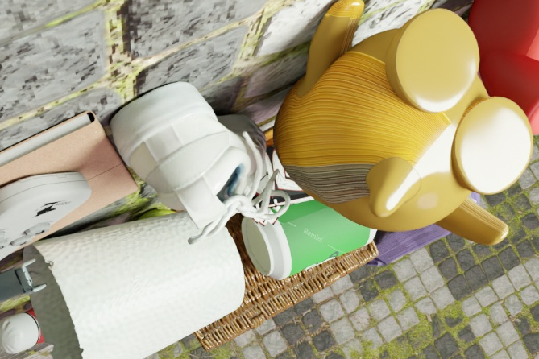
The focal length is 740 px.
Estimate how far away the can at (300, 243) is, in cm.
82.6
